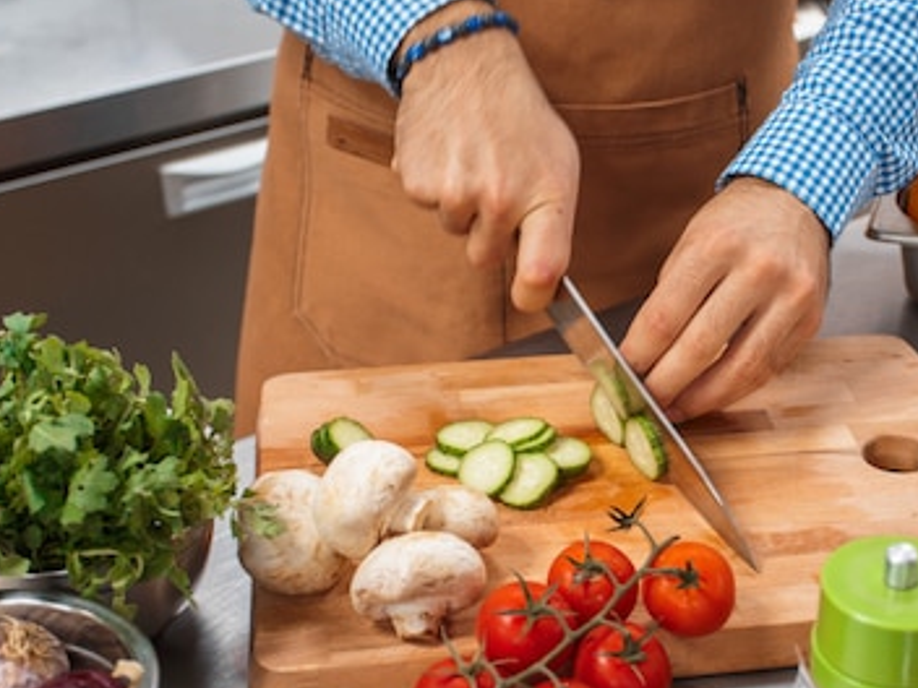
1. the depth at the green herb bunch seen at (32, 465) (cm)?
About 123.1cm
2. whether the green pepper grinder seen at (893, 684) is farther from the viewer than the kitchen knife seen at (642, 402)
No
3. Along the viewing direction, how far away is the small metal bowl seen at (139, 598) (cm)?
About 129.4cm
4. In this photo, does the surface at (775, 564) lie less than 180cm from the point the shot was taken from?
Yes
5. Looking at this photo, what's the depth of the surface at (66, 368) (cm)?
About 127.3cm
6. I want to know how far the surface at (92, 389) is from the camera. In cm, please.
About 126.4cm
